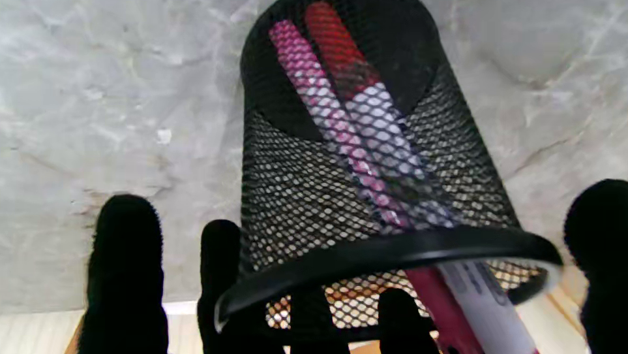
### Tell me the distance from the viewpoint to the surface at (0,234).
23.5 centimeters.

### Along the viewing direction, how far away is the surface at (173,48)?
13.3 centimeters.

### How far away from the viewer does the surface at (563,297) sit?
40.2 centimeters.

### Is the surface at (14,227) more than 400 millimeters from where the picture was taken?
No.

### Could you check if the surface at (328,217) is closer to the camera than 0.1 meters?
Yes.

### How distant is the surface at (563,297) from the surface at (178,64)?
47.8 centimeters.

